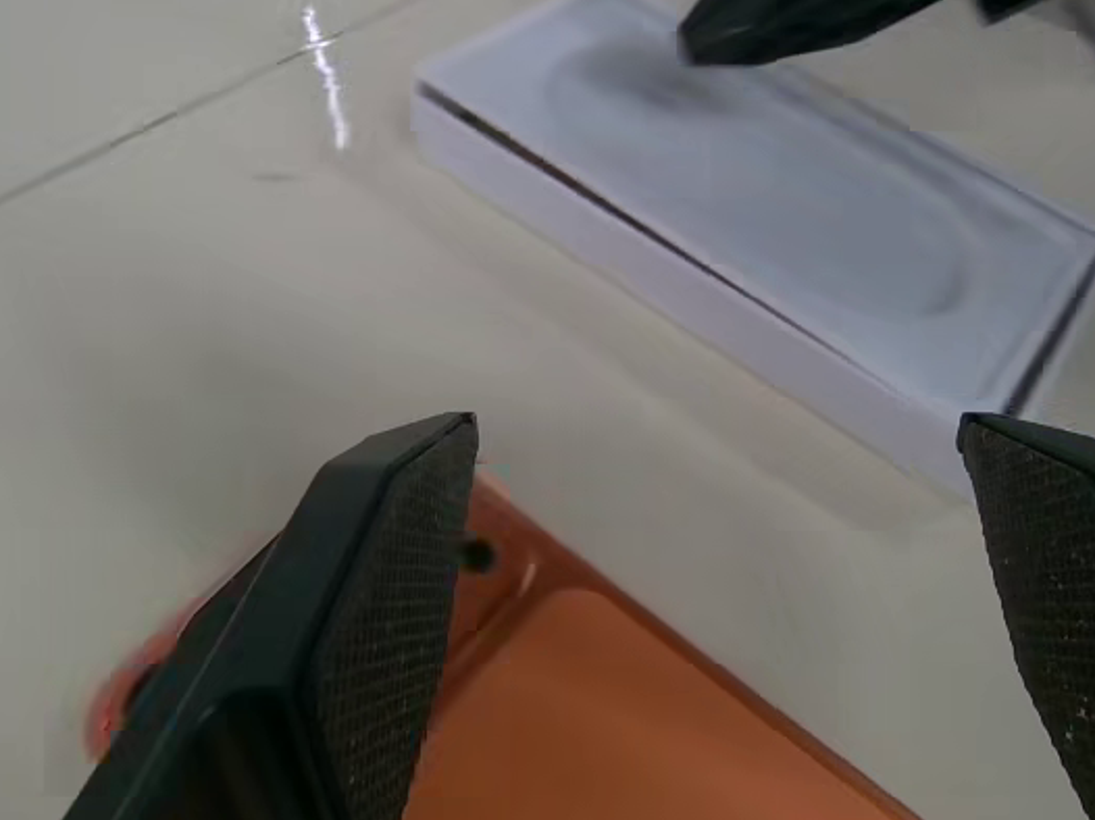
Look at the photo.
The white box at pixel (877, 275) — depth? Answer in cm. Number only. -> 19.0
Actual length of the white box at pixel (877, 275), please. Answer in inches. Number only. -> 6.7
